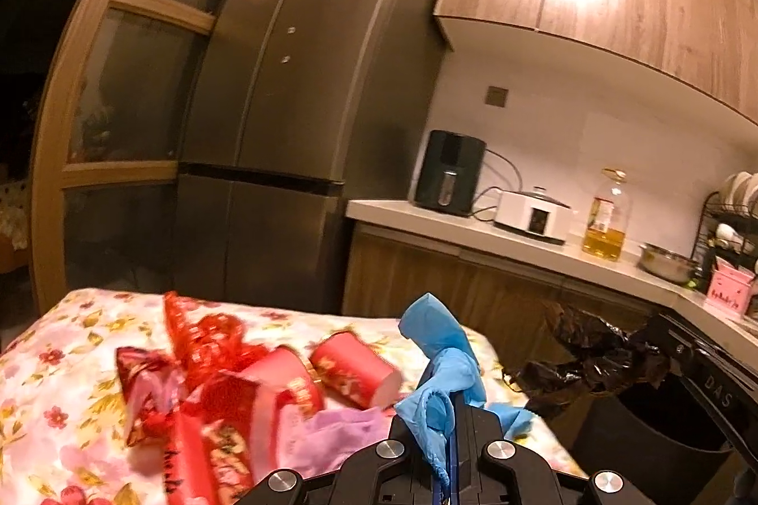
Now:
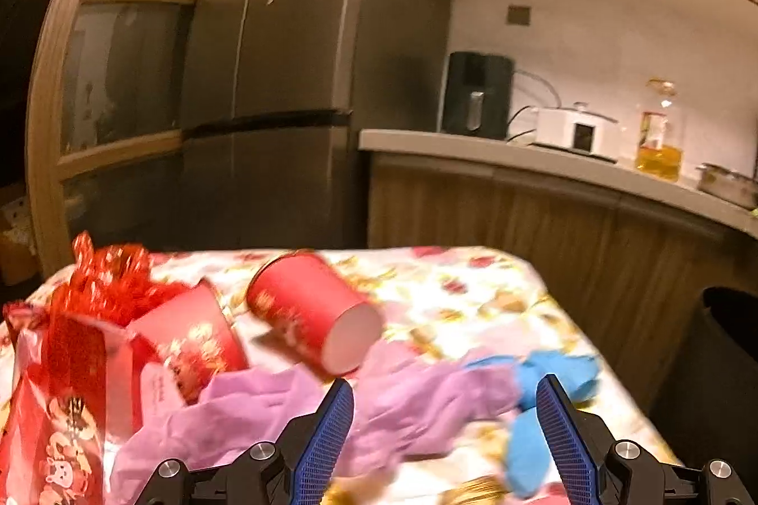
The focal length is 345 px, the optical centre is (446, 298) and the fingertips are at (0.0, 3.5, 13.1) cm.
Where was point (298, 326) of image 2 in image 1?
[355, 383]
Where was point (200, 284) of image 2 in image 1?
[281, 348]
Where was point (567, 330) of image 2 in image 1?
[513, 390]
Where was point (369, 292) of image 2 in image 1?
[380, 357]
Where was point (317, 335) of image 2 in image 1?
[368, 390]
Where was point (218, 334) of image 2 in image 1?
[308, 386]
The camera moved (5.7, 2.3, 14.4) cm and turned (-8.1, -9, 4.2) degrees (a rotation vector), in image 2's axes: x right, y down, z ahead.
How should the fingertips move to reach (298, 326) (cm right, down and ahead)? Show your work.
Same point in image 1: (355, 383)
Lens distortion: small
Without the rotation = (355, 383) rotated by (8.1, 9, -4.2) degrees = (417, 335)
Parallax in x = 417 - 298 = 119 px
Pixels from centre = 417 - 446 = -29 px
Depth = (focal length × move right - pixels from centre × move ahead) / parallax = (345 × 5.7 - (-29) × 14.4) / 119 = (1966.5 - (-417.6)) / 119 = 2384.1 / 119 = 20.0 cm
Right of the camera ≈ -9.2 cm
Down from the camera ≈ 1.8 cm
Offset = (right, down, depth) - fingertips = (-9.2, 1.8, 20.0) - (0.0, 3.5, 13.1) = (-9.2, -1.7, 6.9) cm
Would closing now pinch that exact spot? no
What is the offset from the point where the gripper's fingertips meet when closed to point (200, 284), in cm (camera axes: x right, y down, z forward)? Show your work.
Same point in image 1: (281, 348)
Lens distortion: too large to triangulate
Estimated depth ≈ 17.9 cm
Right of the camera ≈ -15.7 cm
Down from the camera ≈ -0.9 cm
Offset = (right, down, depth) - fingertips = (-15.7, -0.9, 17.9) - (0.0, 3.5, 13.1) = (-15.7, -4.4, 4.8) cm
Would closing now pinch that exact spot? no
